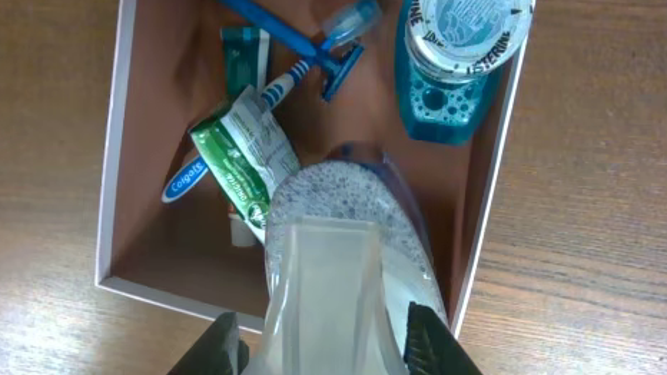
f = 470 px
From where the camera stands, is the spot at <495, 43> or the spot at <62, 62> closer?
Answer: the spot at <495, 43>
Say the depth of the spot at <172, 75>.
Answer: 0.284 m
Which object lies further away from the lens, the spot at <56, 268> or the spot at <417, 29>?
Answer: the spot at <56, 268>
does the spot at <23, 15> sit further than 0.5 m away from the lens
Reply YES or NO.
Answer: NO
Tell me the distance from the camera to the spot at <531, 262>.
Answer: 0.305 m
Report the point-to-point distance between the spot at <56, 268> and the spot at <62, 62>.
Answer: 0.163 m
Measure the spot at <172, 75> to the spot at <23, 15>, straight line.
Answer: 0.153 m
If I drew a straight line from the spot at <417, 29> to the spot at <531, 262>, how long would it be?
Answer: 0.225 m
